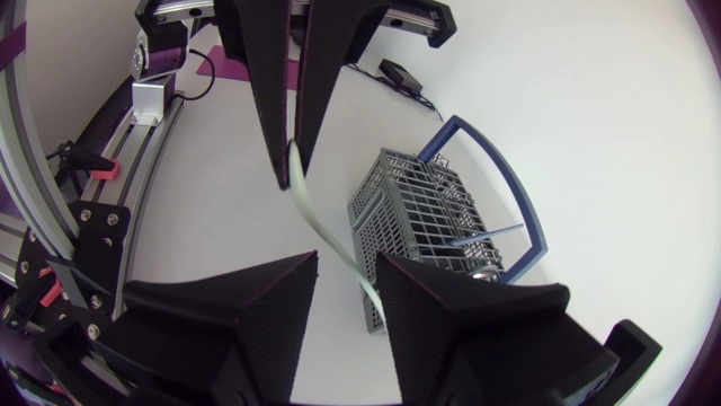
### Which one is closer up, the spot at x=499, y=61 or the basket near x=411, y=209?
The basket near x=411, y=209

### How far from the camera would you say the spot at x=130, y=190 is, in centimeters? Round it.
About 22 cm

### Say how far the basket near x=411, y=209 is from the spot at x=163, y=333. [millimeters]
About 273 mm

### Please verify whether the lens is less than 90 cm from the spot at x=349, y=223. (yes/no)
Yes

